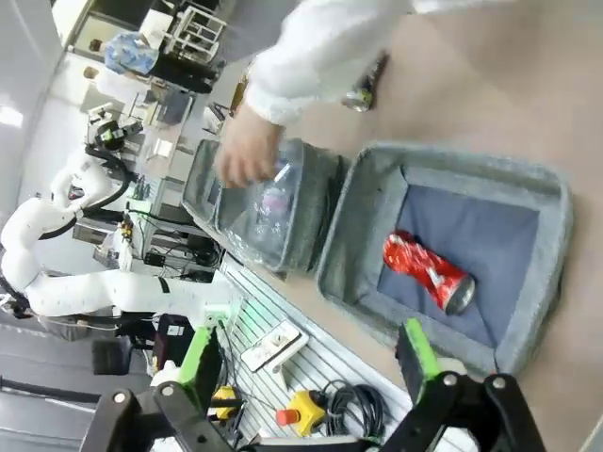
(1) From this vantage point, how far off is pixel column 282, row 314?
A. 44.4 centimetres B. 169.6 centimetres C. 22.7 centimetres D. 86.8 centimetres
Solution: D
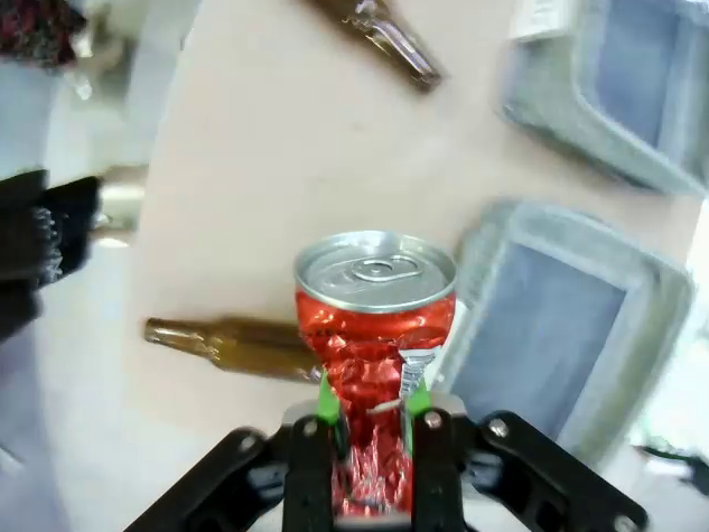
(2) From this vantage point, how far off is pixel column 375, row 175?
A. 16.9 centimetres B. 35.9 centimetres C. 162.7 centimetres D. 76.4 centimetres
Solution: B
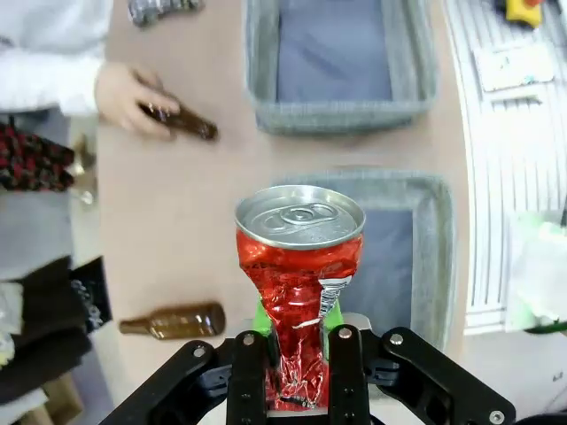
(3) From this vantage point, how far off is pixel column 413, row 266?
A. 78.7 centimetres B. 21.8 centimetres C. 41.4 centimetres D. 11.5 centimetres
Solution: C
